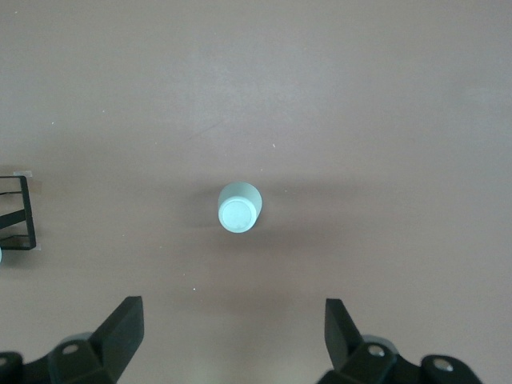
### How much higher or lower than the tool line is the light blue cup at (241,202), as seen by the wrist camera?
1.4 cm up.

### How far must the jaws travel forward to reach the level of the light blue cup at (241,202)?
Approx. 29.0 cm.

